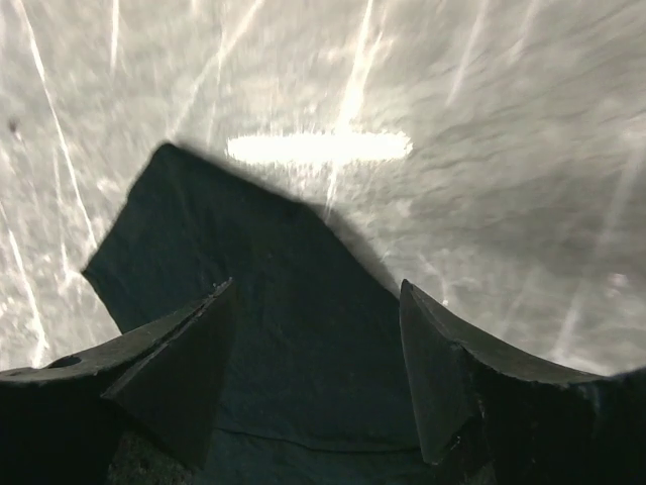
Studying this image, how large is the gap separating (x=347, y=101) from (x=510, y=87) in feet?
0.215

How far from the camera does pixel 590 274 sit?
0.153 meters

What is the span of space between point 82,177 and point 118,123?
53 mm

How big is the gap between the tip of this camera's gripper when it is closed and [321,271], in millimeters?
51

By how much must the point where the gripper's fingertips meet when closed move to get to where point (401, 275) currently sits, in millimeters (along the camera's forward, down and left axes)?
(36, -2, -38)

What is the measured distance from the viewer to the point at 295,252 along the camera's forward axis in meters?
0.203

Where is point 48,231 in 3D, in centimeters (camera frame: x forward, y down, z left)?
(28.8, -0.6, 20.7)

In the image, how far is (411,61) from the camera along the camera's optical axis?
15.9cm

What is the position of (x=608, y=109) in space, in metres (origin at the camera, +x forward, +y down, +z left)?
(0.138, -0.046, -0.097)

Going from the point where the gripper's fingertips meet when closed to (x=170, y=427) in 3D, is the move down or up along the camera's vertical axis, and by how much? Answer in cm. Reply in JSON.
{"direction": "down", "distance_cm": 2.3}

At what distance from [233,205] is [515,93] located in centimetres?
14.0

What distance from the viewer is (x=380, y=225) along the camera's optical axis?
0.601 ft

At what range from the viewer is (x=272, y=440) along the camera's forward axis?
0.246 m

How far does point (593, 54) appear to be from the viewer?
0.135 metres

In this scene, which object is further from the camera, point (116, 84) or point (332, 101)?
point (116, 84)

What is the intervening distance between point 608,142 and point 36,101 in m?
0.319

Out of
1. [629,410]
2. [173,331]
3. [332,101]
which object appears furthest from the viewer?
[332,101]

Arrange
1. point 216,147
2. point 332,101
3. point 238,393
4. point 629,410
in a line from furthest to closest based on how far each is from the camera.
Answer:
1. point 238,393
2. point 216,147
3. point 332,101
4. point 629,410

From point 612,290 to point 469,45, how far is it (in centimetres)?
10.9

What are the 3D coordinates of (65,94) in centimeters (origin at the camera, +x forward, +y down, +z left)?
(24.4, -9.1, 16.6)

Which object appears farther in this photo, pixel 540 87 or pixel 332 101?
pixel 332 101

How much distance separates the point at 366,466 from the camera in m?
0.218

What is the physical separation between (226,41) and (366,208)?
4.14 inches

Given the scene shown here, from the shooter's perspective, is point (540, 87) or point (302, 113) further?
point (302, 113)

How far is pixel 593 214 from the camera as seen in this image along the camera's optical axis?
0.485ft

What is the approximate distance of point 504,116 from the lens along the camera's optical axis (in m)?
0.151

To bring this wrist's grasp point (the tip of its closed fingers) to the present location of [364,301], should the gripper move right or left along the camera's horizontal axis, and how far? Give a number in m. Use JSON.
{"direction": "right", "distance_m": 0.022}
